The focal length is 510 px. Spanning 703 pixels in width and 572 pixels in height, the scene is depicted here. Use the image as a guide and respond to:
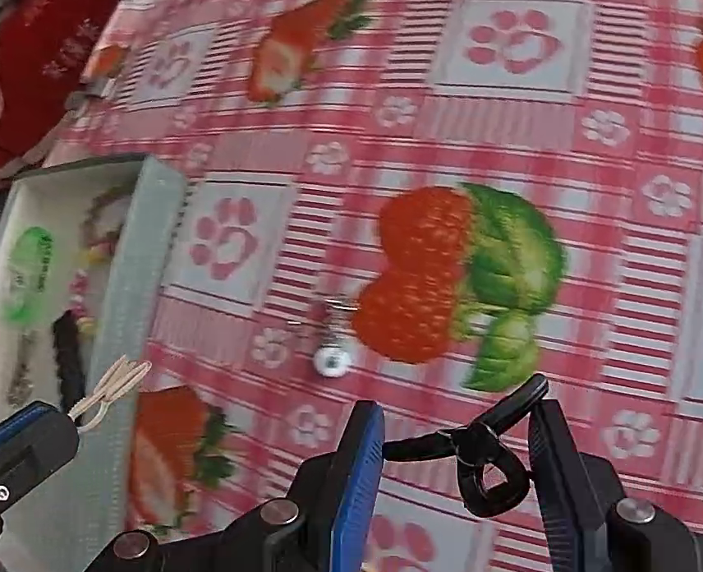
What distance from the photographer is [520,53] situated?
214 mm

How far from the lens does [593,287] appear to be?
0.173 m

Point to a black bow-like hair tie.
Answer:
(484, 461)

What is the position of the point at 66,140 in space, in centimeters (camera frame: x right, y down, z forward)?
(-26.7, -12.9, 39.8)

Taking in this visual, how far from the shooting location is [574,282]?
17.7 cm

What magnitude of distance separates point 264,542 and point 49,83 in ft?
4.641

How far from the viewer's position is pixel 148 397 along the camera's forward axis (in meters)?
0.263

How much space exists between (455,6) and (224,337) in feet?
0.686

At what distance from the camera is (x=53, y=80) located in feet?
3.545

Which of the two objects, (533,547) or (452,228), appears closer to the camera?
(533,547)

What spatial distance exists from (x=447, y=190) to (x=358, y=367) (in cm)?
8.4

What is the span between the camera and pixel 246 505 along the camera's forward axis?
0.717 feet

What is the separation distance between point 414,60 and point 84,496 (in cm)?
28.8

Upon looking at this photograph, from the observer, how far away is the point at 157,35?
37.4cm

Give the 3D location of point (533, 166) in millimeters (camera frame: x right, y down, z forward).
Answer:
(74, -50, 196)

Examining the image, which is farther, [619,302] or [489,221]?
[489,221]

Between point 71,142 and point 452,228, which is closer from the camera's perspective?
point 452,228

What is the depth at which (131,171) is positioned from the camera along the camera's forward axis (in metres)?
0.287

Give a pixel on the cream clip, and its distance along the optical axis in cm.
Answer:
(111, 383), 17.8 cm
